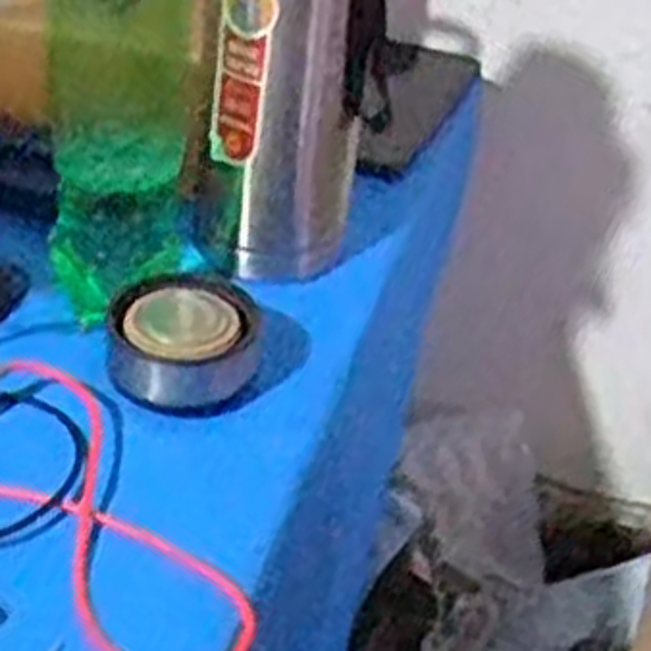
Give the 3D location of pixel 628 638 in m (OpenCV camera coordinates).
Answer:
(0.233, 0.242, 1.050)

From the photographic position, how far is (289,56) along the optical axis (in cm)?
61.1

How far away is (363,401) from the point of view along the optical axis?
35.16 inches

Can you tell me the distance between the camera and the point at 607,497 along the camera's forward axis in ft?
3.546

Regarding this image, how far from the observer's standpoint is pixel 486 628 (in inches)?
40.00

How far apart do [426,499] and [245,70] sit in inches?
17.32

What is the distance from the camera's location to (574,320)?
99.9 centimetres

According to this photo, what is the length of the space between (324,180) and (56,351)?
0.151 meters

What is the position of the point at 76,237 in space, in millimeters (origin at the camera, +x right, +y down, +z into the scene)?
(-119, -42, 639)

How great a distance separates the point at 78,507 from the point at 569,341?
56.1 cm

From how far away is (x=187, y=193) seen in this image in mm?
675

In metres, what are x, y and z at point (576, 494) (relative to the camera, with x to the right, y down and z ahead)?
(0.196, 0.133, 1.072)

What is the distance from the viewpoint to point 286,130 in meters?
0.631

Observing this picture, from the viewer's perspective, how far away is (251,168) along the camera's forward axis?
2.130 ft

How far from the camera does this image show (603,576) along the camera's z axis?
1.061 m

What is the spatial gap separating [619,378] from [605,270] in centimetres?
10.1

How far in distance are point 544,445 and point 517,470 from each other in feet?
0.105
